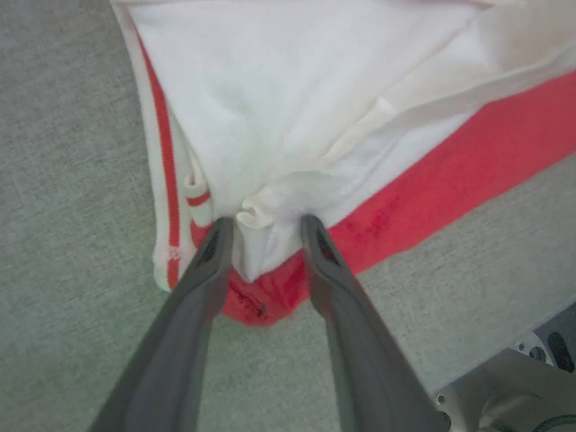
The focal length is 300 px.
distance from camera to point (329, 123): 10.7 cm
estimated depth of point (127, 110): 9.6 cm
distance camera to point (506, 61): 11.7 cm
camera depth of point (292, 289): 11.0 cm
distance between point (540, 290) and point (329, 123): 11.8 cm
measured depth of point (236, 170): 10.3 cm
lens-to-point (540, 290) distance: 13.5 cm
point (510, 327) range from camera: 13.4 cm
